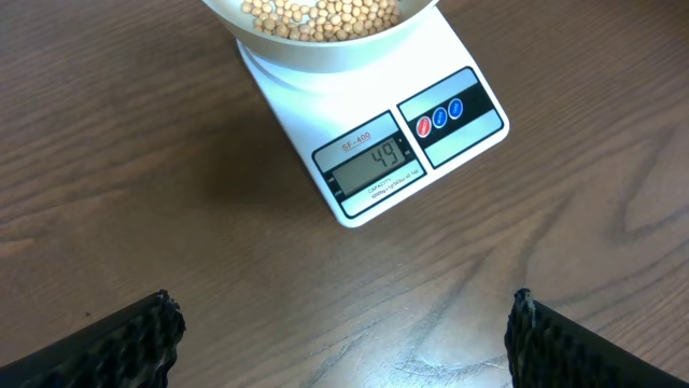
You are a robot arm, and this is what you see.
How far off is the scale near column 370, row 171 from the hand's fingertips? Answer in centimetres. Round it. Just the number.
17
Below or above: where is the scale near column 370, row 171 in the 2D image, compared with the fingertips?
above
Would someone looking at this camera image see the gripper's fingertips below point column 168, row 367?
no
